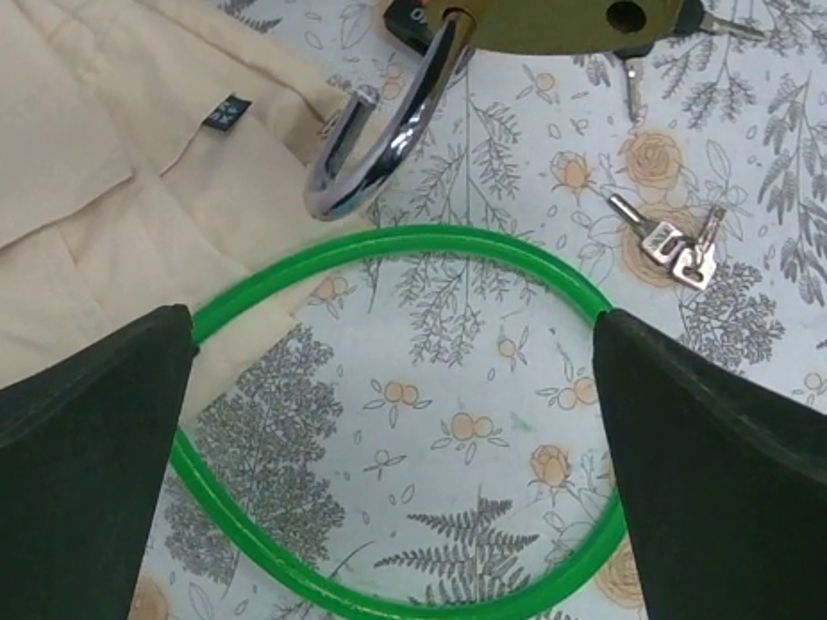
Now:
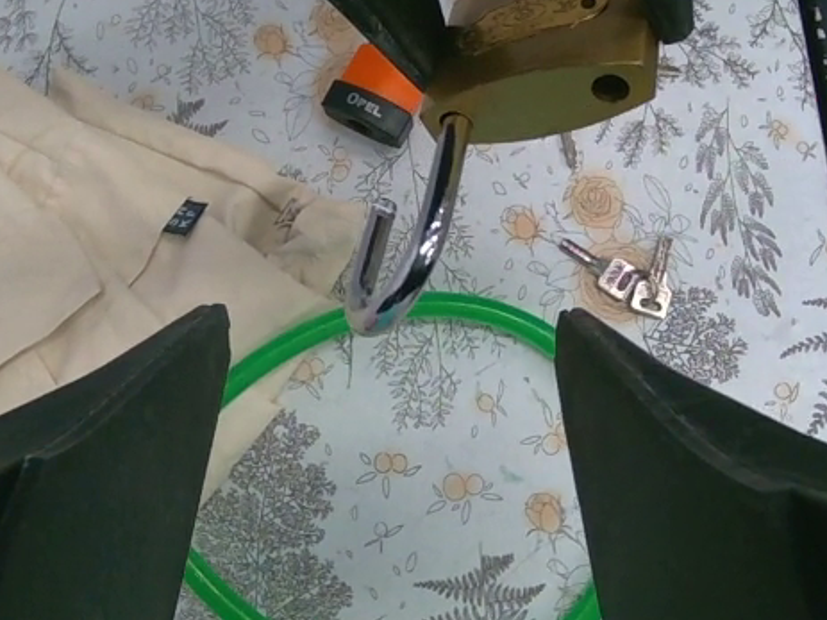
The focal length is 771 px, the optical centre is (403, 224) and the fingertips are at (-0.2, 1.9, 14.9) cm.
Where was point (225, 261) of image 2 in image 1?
[263, 165]
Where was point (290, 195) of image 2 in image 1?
[336, 106]
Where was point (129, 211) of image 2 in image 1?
[170, 98]
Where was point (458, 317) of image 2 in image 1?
[492, 257]
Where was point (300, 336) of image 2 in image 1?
[328, 253]
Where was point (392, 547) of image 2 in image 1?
[390, 476]
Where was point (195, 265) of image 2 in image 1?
[231, 164]
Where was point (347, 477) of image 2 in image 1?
[355, 401]
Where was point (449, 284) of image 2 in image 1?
[487, 222]
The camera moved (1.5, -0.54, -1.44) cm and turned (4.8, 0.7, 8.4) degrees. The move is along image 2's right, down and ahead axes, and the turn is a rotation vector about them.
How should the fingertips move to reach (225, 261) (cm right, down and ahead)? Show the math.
Same point in image 1: (263, 165)
Lens distortion: small
Corrected for the turn = (263, 165) rotated by (-4.8, -0.7, -8.4) degrees = (251, 251)
Parallax in x = 251 - 225 = 26 px
Pixels from centre = 251 - 403 = -152 px
Depth = (focal length * move right - pixels from centre * move ahead) / parallax = (771 * 1.5 - (-152) * (-1.44)) / 26 = (1156.5 - 218.88) / 26 = 937.62 / 26 = 36.1 cm
Right of the camera = (x - centre x) * depth / focal length = (225 - 403) * 36.1 / 771 = -8.3 cm
Down from the camera = (y - centre y) * depth / focal length = (261 - 224) * 36.1 / 771 = 1.7 cm
Offset = (right, down, depth) - fingertips = (-8.3, 1.7, 36.1) - (-0.2, 1.9, 14.9) = (-8.1, -0.2, 21.2) cm
Would the fingertips close on that exact spot? no
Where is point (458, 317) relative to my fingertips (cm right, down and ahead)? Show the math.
Same point in image 1: (492, 257)
Lens distortion: small
Corrected for the turn = (492, 257) rotated by (-4.8, -0.7, -8.4) degrees = (492, 309)
Parallax in x = 492 - 458 = 34 px
Pixels from centre = 492 - 403 = 89 px
Depth = (focal length * move right - pixels from centre * move ahead) / parallax = (771 * 1.5 - 89 * (-1.44)) / 34 = (1156.5 - (-128.16)) / 34 = 1284.66 / 34 = 37.8 cm
Right of the camera = (x - centre x) * depth / focal length = (458 - 403) * 37.8 / 771 = 2.7 cm
Down from the camera = (y - centre y) * depth / focal length = (317 - 224) * 37.8 / 771 = 4.6 cm
Offset = (right, down, depth) - fingertips = (2.7, 4.6, 37.8) - (-0.2, 1.9, 14.9) = (2.9, 2.7, 22.9) cm
Would the fingertips close on that exact spot? no
